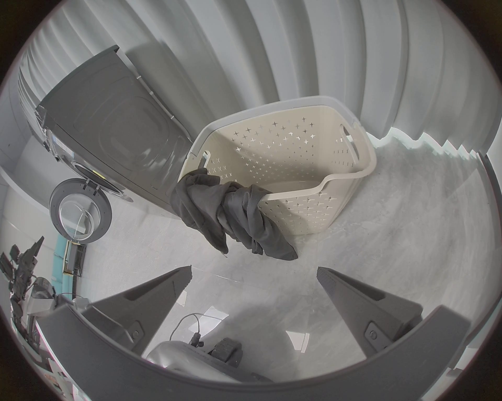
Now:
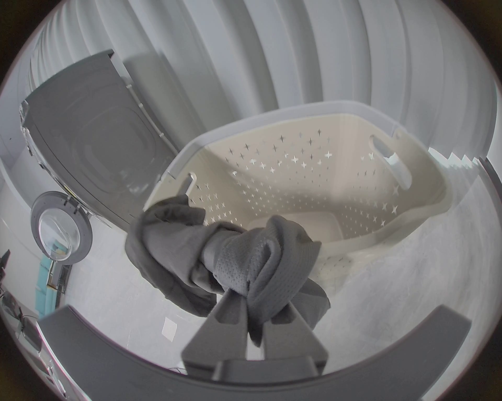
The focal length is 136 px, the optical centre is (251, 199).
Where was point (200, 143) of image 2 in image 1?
[212, 128]
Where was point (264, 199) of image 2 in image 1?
[263, 169]
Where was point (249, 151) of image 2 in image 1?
[250, 133]
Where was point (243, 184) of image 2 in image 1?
[246, 158]
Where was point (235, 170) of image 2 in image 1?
[239, 147]
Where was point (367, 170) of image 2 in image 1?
[338, 149]
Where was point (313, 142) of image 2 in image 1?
[300, 126]
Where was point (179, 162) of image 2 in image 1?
[197, 144]
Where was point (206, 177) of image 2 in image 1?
[218, 153]
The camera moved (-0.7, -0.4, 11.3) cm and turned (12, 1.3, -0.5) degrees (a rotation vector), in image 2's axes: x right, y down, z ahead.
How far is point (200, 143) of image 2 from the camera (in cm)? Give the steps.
Match in image 1: (212, 128)
Lens distortion: too large to triangulate
Depth by eye: about 28.8 cm
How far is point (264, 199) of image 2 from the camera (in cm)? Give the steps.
Match in image 1: (263, 169)
Lens distortion: small
Without the rotation = (263, 169) rotated by (-12, -1.3, 0.5) degrees = (260, 198)
Disparity in x = 260 - 264 = -4 px, too small to triangulate
Depth by eye: about 43.9 cm
